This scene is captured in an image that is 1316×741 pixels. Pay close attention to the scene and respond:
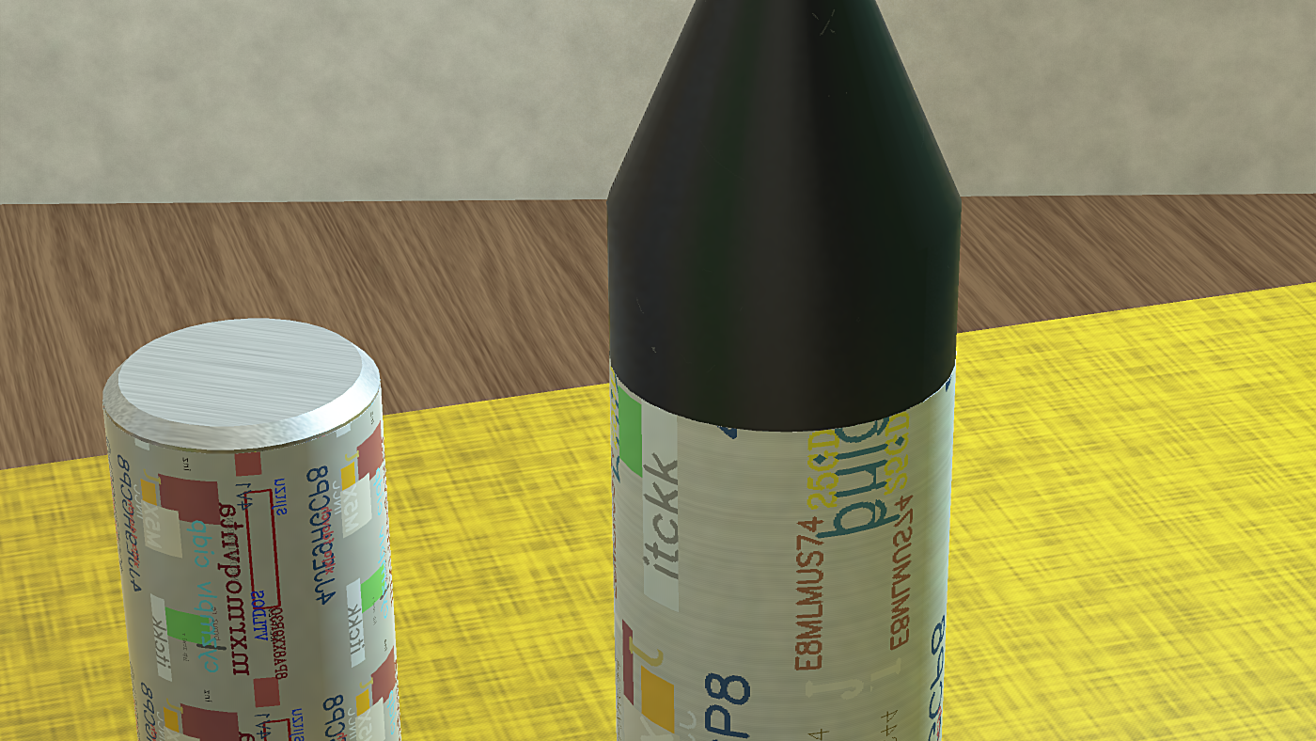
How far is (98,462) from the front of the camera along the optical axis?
92.7 cm

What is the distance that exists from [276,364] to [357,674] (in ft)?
0.258

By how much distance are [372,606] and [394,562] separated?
14.8cm

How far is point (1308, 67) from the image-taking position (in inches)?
119.34

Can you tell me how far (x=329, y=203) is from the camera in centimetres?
309.6

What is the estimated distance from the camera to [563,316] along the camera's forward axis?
2.844m

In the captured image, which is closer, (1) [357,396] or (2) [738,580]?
(2) [738,580]

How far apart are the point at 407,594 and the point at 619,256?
252mm

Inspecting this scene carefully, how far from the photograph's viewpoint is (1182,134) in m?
3.065

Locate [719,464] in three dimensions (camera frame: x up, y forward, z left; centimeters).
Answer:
(-2.0, 62.4, -1.3)

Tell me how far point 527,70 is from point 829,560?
243.4 centimetres

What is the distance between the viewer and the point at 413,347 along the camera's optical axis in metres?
2.787

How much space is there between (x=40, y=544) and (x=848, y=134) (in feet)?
1.213

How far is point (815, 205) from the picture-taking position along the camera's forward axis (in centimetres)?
60.1

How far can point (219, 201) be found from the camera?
310.1 centimetres

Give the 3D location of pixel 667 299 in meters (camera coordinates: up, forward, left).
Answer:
(0.015, 0.614, -0.002)

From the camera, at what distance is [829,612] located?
2.094 feet

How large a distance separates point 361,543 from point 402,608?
0.452 ft

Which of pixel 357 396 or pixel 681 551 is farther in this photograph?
pixel 357 396

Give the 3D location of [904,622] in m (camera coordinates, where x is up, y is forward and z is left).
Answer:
(-0.055, 0.650, -0.054)
